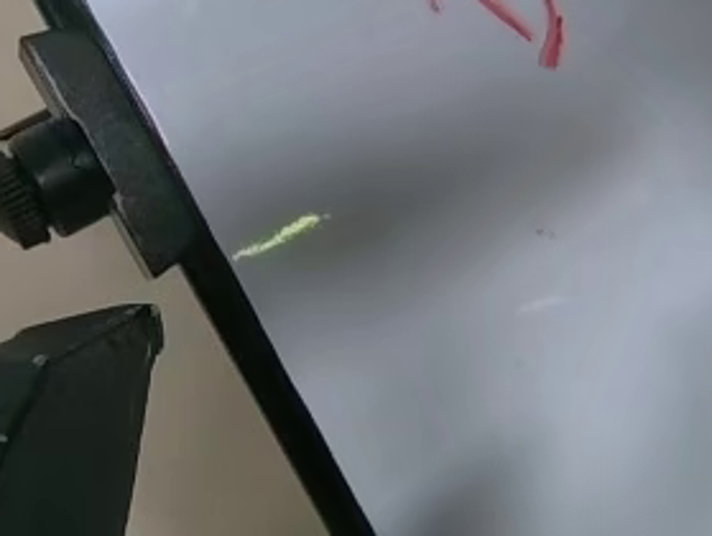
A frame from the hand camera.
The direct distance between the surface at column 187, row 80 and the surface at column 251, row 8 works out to 13 millimetres.
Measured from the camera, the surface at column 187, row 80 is 128 millimetres away.
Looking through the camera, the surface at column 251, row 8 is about 131 millimetres away.
